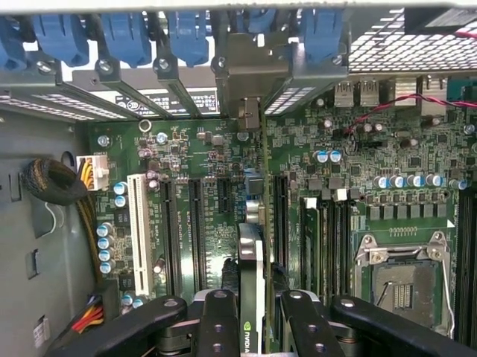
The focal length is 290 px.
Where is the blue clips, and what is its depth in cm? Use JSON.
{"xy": [127, 36], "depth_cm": 8.7}
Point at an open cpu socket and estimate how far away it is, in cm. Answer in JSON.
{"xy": [402, 282], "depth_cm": 22.7}
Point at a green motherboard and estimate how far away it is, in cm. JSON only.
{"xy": [224, 173], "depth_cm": 21.5}
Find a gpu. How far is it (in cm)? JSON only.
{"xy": [251, 277], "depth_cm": 13.2}
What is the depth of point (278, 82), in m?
0.11
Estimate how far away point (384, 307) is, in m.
0.23
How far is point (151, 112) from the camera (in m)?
0.19
